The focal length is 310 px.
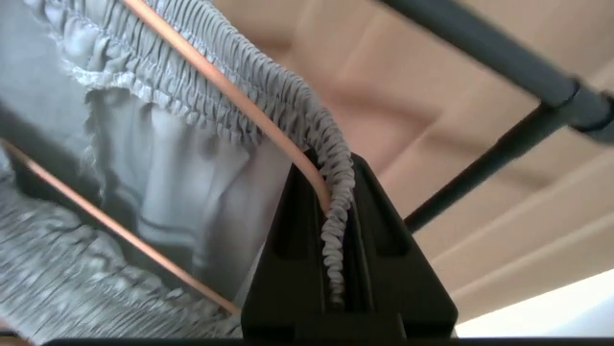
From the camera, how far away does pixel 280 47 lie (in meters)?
0.365

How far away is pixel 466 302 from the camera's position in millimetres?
1021
